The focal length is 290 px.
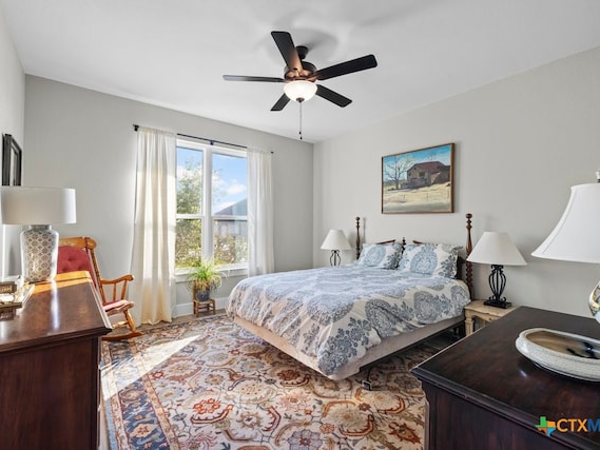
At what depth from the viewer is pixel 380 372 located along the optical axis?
2479mm

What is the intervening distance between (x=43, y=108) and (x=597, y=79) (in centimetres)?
513

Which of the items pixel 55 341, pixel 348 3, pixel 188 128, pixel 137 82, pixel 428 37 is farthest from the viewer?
pixel 188 128

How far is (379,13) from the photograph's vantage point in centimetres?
207

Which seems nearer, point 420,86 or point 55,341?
point 55,341

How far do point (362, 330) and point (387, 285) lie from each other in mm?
749

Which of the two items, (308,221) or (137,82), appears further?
(308,221)

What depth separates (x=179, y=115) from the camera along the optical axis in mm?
3830

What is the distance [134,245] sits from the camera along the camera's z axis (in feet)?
11.2

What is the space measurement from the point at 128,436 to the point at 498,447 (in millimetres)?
1906

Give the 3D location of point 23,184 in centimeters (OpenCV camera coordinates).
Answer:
(-269, -39, 282)

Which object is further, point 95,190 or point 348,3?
point 95,190

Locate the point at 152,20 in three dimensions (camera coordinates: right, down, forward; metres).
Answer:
(-1.07, -1.49, 2.12)

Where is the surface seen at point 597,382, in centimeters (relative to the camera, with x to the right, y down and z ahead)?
(82, 43, 82)

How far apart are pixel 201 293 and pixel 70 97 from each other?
2.65 metres

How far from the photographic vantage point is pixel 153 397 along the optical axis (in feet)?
6.84

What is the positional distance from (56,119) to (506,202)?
186 inches

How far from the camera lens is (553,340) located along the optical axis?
1020 mm

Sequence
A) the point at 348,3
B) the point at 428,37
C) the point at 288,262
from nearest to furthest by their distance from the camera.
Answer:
the point at 348,3, the point at 428,37, the point at 288,262

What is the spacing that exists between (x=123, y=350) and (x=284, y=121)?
3344 mm

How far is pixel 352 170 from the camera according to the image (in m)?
4.65

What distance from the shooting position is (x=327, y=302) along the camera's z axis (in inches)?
88.6

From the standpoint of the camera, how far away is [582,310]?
8.41 ft
